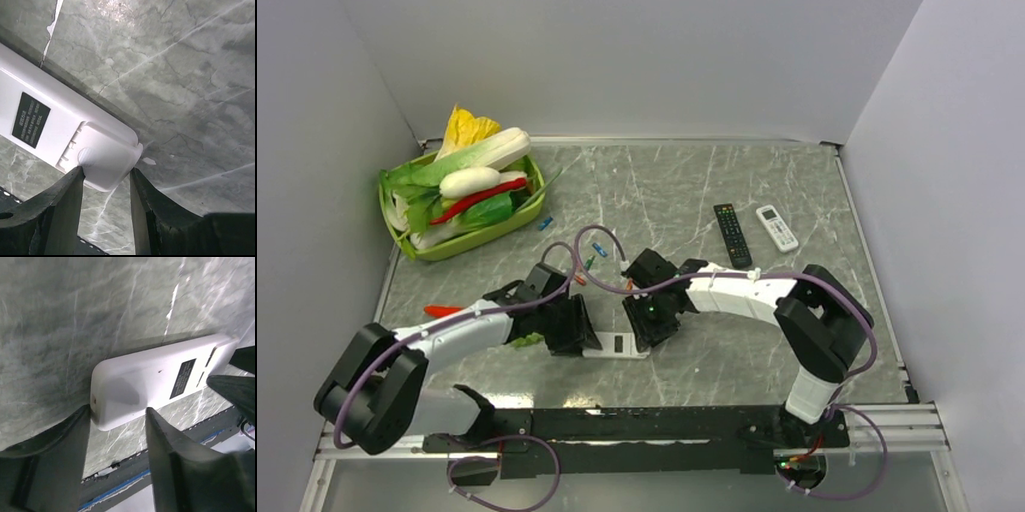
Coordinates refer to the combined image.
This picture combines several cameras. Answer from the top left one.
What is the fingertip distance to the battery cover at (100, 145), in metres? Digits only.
0.026
